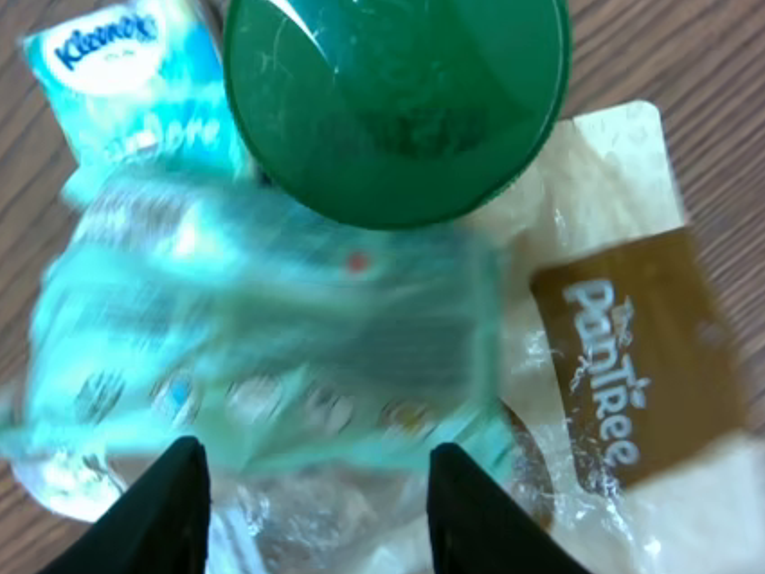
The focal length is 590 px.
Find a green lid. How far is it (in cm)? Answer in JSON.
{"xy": [400, 31], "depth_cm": 10.9}
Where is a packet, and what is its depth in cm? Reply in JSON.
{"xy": [125, 63], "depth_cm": 16.3}
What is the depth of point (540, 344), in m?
0.182
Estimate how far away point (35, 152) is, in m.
0.199
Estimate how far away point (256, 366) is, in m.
0.141
